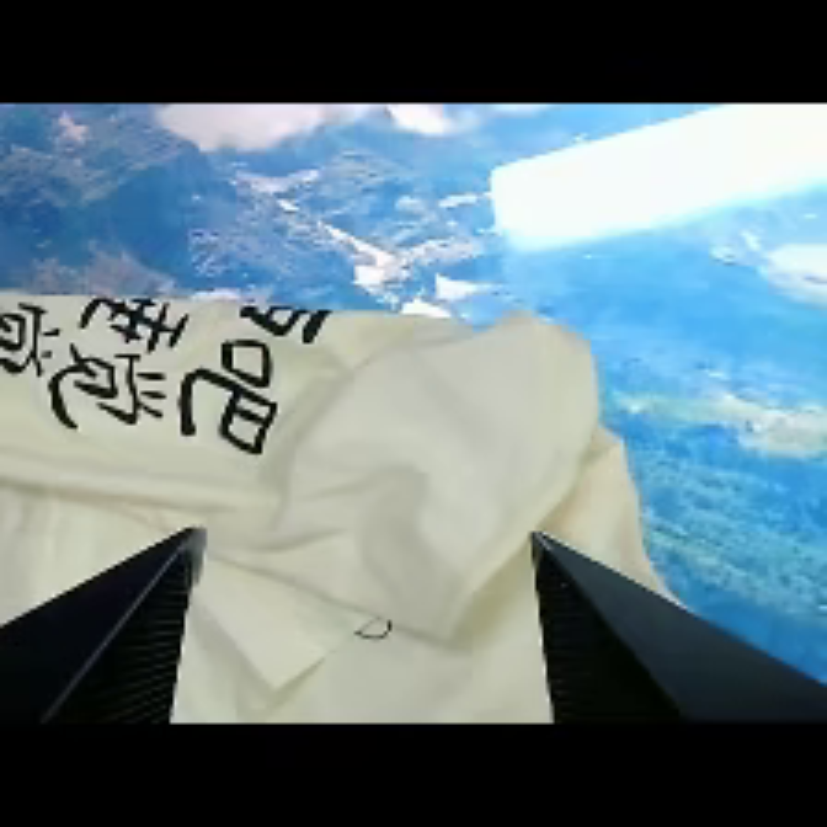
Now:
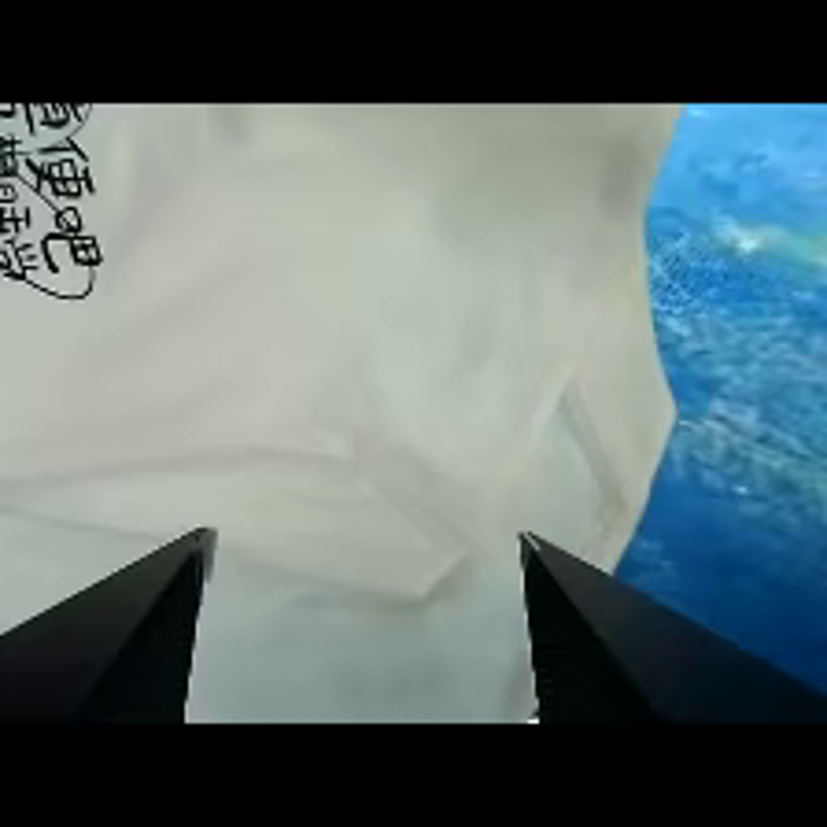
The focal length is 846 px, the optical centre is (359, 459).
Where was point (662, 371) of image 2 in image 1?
[630, 481]
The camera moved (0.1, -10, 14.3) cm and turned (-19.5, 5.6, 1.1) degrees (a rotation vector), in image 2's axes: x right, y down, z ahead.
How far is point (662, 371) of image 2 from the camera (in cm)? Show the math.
Same point in image 1: (630, 481)
Lens distortion: small
Without the rotation = (630, 481) rotated by (19.5, -5.6, -1.1) degrees = (550, 182)
Parallax in y = 182 - 371 = -189 px
Pixels from centre = 182 - 459 = -277 px
Depth = (focal length * move down - pixels from centre * move ahead) / parallax = (846 * (-10) - (-277) * 14.3) / (-189) = (-8460 - (-3961.1)) / (-189) = -4498.9 / (-189) = 23.8 cm
